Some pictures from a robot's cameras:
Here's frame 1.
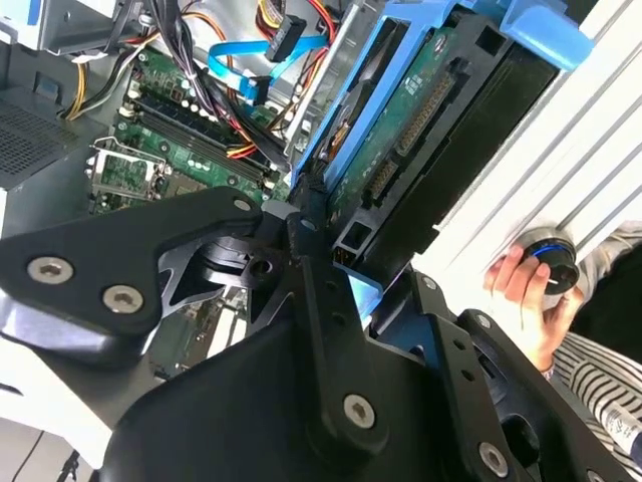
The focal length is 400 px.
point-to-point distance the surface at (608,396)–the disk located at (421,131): 768 mm.
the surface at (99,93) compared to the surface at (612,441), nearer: The surface at (99,93).
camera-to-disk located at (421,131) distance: 100 mm.
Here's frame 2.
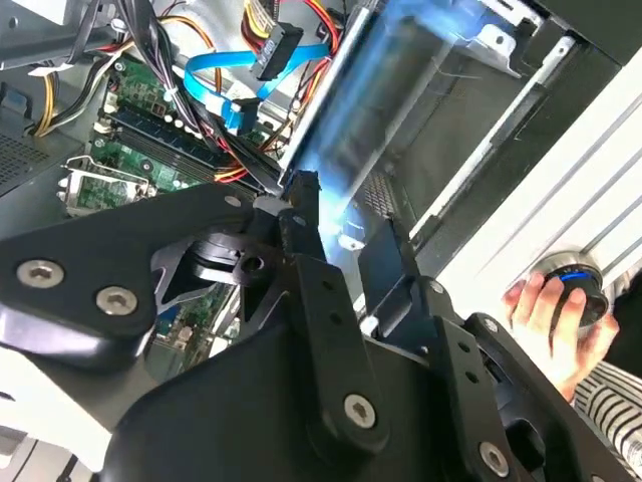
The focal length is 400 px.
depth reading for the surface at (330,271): 94 mm.
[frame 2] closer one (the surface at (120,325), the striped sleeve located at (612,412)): The surface at (120,325).
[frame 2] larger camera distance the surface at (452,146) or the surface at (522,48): The surface at (452,146).
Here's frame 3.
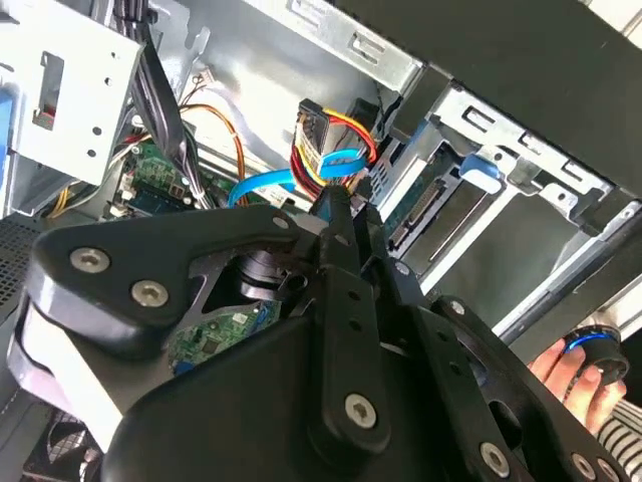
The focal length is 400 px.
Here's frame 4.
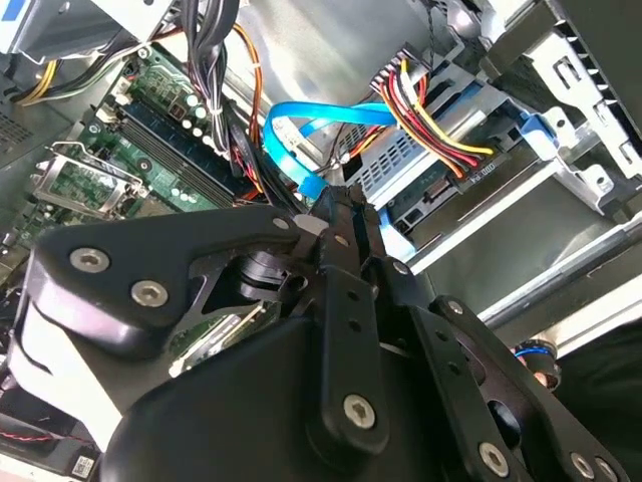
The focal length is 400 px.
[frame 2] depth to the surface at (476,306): 460 mm.
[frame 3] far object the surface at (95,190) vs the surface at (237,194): The surface at (95,190).
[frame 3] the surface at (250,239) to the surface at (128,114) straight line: 207 mm.
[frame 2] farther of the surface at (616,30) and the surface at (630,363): The surface at (630,363).
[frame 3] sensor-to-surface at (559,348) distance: 402 mm.
